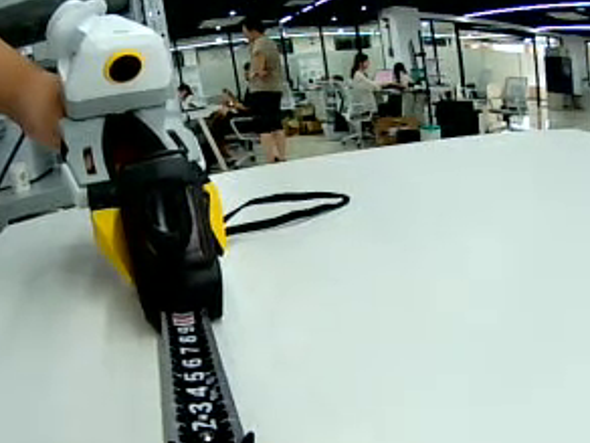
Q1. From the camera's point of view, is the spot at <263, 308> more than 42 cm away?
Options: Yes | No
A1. No

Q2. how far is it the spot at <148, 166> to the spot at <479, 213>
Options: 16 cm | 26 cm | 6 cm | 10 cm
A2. 26 cm

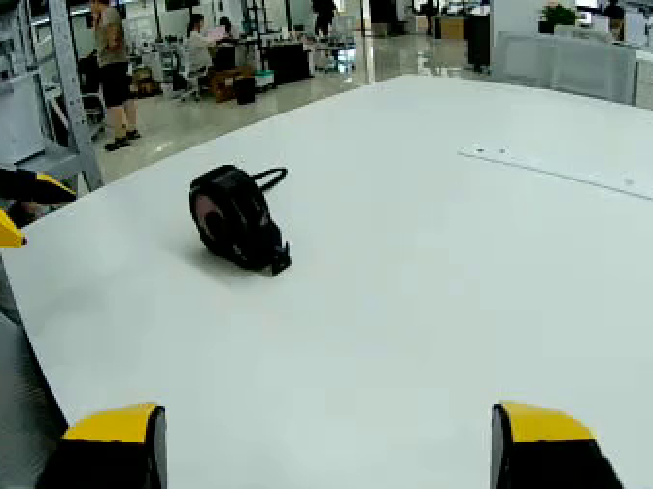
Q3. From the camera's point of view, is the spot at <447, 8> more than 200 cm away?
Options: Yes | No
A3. Yes

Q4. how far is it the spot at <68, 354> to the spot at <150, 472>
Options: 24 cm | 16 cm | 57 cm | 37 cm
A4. 24 cm

